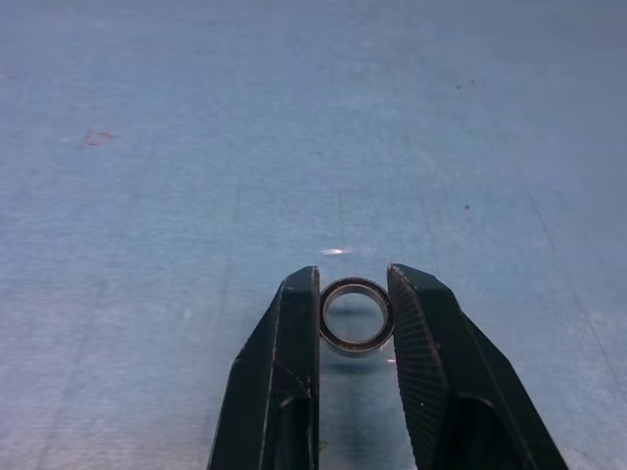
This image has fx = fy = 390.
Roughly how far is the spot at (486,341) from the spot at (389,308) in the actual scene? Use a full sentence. Between the spot at (486,341) and the spot at (389,308), the distance is 3.0 cm.
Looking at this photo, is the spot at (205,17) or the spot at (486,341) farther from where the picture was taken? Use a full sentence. Between the spot at (205,17) and the spot at (486,341), the one lying at greater depth is the spot at (205,17).
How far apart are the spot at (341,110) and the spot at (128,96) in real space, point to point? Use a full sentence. The estimated distance from the spot at (128,96) to the spot at (341,110) is 11.2 cm.
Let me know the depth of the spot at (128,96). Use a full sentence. The distance between the camera and the spot at (128,96) comes out to 20.2 cm.
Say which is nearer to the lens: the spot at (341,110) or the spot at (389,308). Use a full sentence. In the comparison between the spot at (341,110) and the spot at (389,308), the closer to the camera is the spot at (389,308).
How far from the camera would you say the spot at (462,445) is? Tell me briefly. The depth at the spot at (462,445) is 6.4 cm.
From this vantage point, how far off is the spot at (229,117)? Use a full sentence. The camera is separated from the spot at (229,117) by 18.7 cm.
